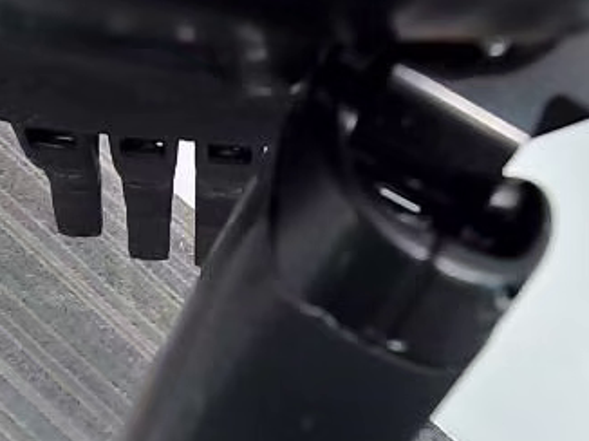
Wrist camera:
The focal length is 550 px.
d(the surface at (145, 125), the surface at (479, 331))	0.051 m
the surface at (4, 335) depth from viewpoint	0.560 m
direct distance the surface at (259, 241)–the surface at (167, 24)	0.025 m
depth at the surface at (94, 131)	0.080 m
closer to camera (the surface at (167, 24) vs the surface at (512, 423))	the surface at (167, 24)
